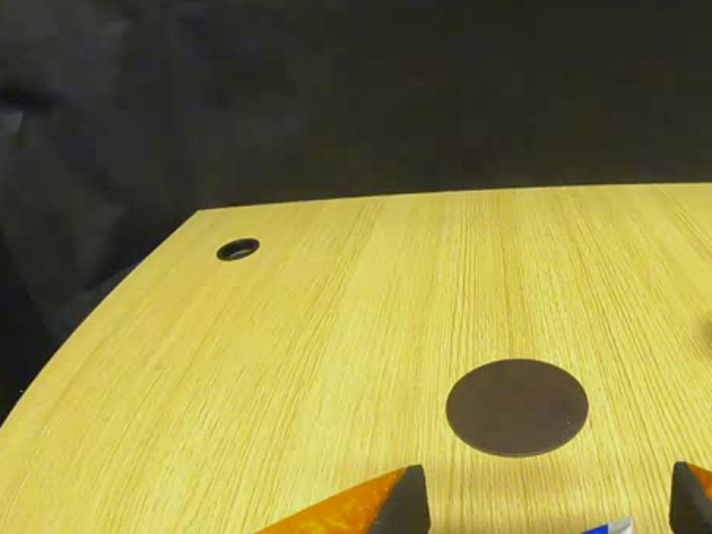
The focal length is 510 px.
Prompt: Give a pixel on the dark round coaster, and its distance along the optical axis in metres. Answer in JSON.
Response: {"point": [519, 405], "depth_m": 0.270}

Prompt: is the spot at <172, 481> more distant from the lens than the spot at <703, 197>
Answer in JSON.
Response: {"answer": false}

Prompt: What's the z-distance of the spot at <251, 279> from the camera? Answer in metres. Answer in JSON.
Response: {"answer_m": 0.485}

